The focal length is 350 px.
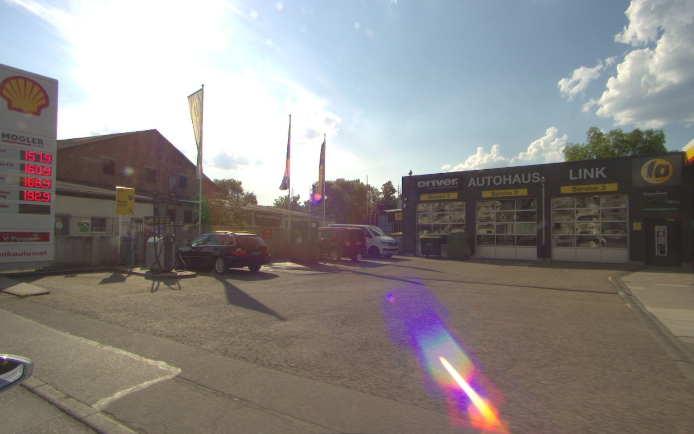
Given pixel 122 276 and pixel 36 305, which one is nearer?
pixel 36 305

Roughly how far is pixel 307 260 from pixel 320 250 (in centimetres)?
80

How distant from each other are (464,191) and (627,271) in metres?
9.18

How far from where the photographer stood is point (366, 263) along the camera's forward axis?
59.3ft

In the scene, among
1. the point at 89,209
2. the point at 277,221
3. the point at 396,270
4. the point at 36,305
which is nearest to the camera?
the point at 36,305

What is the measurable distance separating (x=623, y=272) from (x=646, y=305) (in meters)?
7.60

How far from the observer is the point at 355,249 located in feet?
59.7

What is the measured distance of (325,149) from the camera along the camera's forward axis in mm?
23991

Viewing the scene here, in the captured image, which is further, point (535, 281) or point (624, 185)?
point (624, 185)

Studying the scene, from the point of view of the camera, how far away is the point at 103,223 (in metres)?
21.2

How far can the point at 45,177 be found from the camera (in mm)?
11569

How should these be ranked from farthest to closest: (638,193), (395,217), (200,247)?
(395,217)
(638,193)
(200,247)

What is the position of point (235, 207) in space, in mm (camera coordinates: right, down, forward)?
(-8812, -1207, 27822)

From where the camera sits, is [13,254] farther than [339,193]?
No

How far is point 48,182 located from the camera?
38.2 ft

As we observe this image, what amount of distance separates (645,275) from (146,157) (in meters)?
35.7

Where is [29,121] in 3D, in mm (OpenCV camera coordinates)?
(-10095, -3111, 11268)

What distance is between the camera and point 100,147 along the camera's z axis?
92.1ft

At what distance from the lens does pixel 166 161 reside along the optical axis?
1348 inches

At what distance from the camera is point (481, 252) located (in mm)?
21406

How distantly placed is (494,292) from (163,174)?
3326 centimetres

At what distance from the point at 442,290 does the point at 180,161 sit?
3388cm

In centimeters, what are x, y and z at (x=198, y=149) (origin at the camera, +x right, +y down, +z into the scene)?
(-719, -344, 1721)
